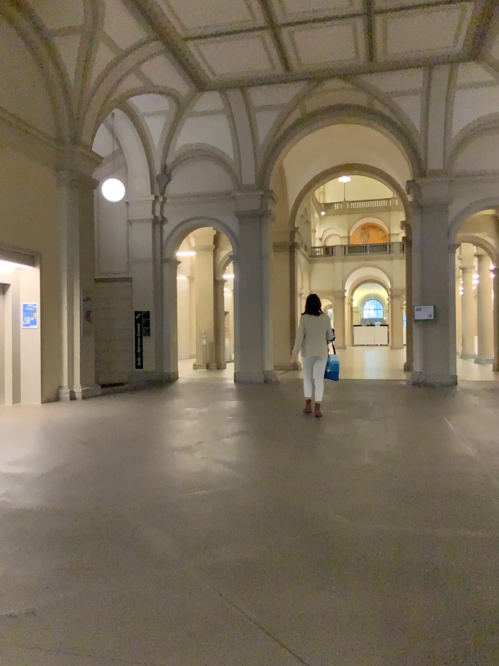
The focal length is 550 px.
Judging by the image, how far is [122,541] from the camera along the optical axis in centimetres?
310

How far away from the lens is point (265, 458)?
4973 mm

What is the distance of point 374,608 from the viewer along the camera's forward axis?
7.65ft

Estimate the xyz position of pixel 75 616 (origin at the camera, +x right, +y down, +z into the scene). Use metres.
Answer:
(-0.73, 1.19, 2.30)

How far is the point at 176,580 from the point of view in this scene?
261cm

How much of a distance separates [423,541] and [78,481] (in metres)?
2.63

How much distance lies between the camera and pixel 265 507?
12.0ft

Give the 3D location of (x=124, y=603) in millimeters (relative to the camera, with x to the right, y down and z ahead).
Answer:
(-546, 1181, 2393)

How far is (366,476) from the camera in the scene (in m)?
4.37

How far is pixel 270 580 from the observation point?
260cm

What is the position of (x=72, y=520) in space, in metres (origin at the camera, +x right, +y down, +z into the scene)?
(-1.11, 1.18, 3.46)

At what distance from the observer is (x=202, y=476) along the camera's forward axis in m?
4.43

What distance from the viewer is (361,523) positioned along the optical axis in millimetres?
3344

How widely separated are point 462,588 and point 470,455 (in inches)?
103
